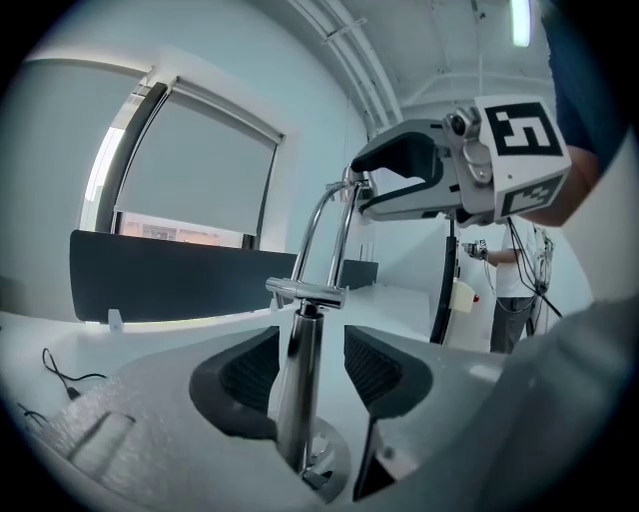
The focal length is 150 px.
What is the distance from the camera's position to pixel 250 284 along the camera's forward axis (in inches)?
20.65

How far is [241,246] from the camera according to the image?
837 mm

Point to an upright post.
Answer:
(296,380)

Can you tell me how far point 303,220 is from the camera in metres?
0.824

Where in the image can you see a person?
(509, 275)

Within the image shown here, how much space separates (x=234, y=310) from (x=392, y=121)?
7.964 feet

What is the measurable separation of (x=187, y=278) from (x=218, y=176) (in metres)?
0.525

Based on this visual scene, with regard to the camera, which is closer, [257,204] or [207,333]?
[207,333]

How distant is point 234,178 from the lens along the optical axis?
2.223 ft

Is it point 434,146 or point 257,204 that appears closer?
point 434,146

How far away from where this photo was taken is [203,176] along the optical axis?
1.813 feet

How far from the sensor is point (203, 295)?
39.8cm

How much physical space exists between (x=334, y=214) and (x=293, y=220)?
0.426 meters

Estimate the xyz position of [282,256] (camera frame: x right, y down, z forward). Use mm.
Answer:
(-152, 11, 629)

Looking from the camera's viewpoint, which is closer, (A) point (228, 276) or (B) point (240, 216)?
(A) point (228, 276)

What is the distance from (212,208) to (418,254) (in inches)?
70.49

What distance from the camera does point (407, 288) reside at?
147.0 cm

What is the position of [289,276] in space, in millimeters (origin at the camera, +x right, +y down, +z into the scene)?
(-129, 101, 666)

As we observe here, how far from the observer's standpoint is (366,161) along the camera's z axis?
0.148m
